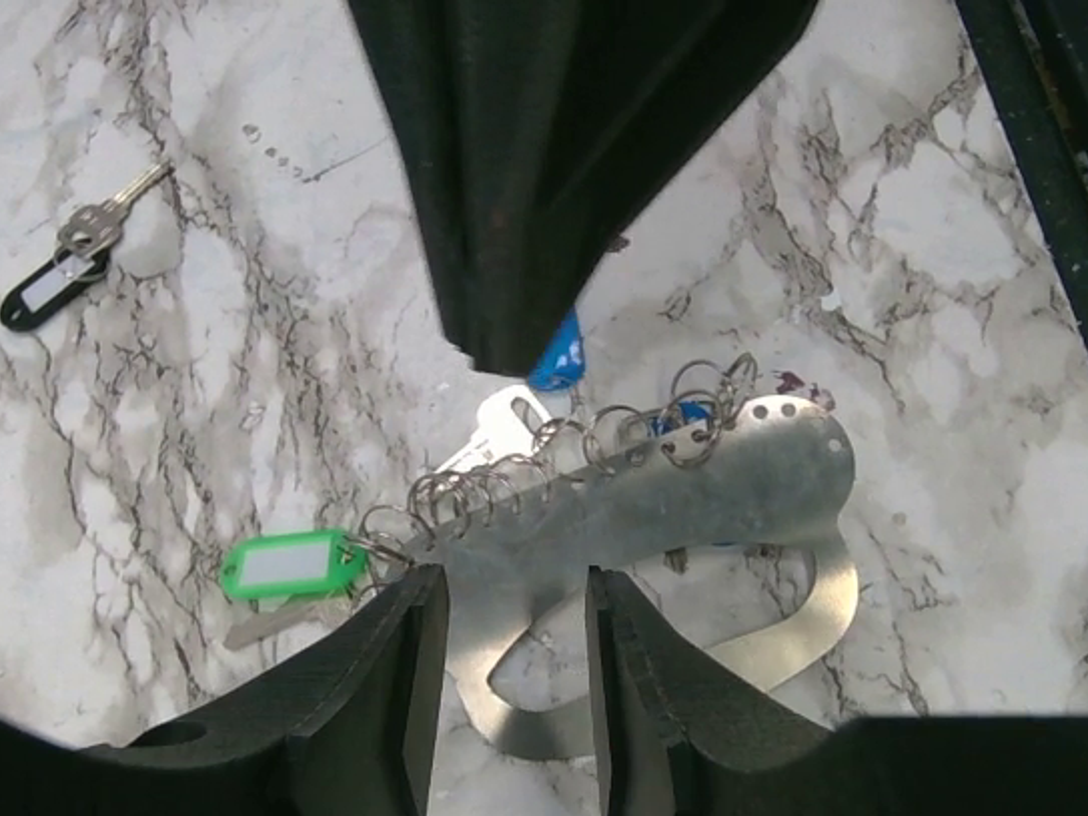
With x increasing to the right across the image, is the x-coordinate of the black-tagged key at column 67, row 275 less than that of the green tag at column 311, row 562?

yes

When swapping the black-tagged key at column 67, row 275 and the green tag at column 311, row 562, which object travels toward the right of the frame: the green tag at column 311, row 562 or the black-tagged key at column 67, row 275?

the black-tagged key

